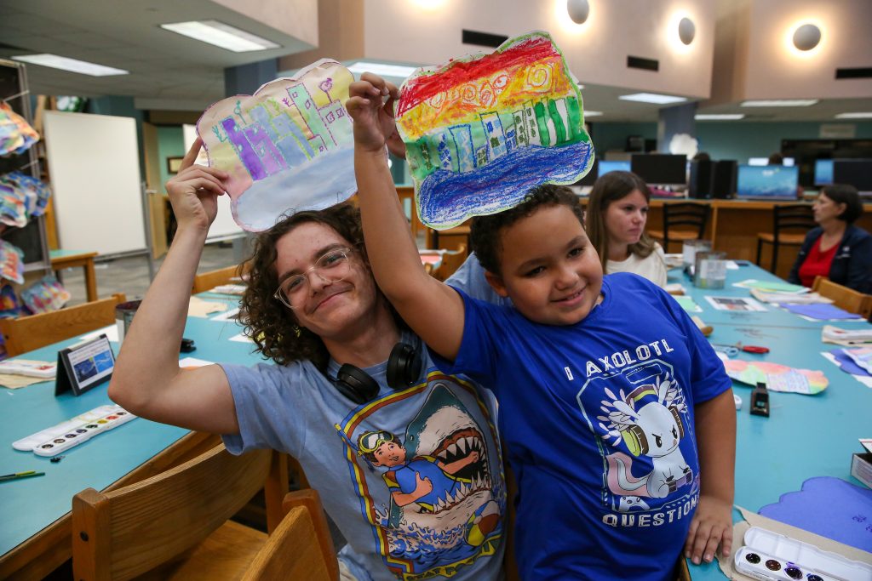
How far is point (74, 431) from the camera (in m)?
1.42
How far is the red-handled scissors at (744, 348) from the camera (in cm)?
208.6
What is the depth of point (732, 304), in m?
2.85
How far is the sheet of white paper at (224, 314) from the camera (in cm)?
264.0
